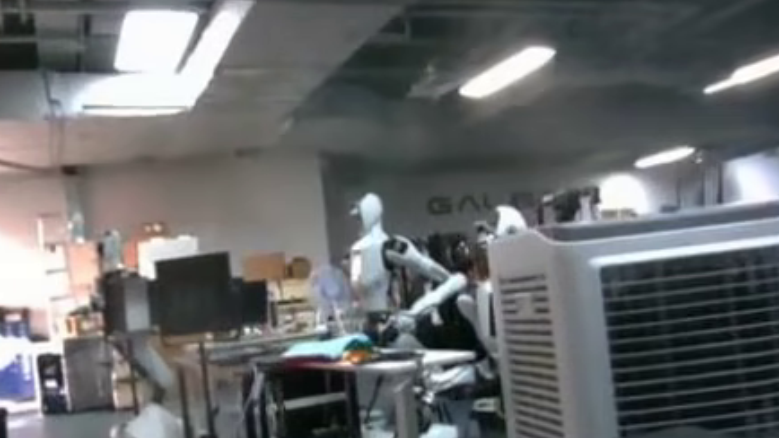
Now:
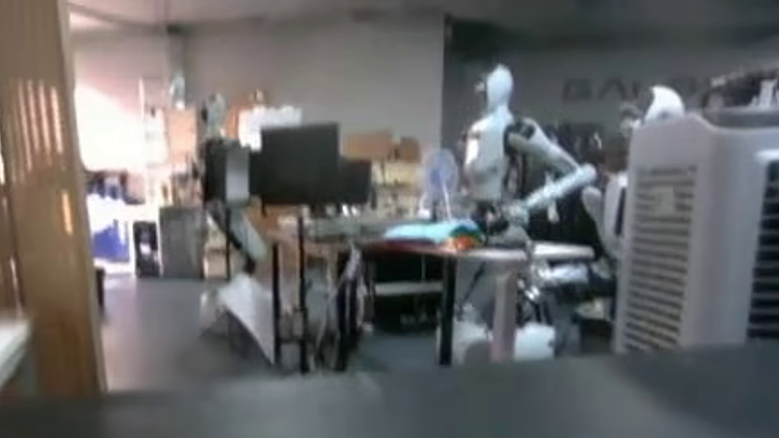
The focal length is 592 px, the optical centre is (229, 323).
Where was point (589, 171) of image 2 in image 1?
[460, 279]
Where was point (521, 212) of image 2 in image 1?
[408, 320]
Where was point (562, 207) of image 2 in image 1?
[443, 311]
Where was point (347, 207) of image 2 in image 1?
[248, 327]
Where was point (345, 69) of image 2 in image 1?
[235, 199]
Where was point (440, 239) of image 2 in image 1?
[336, 354]
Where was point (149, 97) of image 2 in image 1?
[49, 235]
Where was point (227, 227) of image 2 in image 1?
[130, 356]
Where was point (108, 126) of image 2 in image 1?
[8, 264]
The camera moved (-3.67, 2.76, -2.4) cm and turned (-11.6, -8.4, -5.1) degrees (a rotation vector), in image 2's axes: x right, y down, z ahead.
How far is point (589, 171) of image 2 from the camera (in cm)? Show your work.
Same point in image 1: (460, 279)
Lens distortion: small
Corrected for the turn = (460, 279) rotated by (11.6, 8.4, 5.1) degrees = (586, 174)
Shift in x = 586 − 589 = -3 px, too small to triangulate
Depth by eye ≈ 251.5 cm
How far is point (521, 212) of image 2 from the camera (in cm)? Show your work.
Same point in image 1: (408, 320)
Lens distortion: small
Corrected for the turn = (408, 320) rotated by (11.6, 8.4, 5.1) degrees = (518, 216)
Shift in y = 216 − 212 = 4 px, too small to triangulate
Depth by eye ≈ 259.6 cm
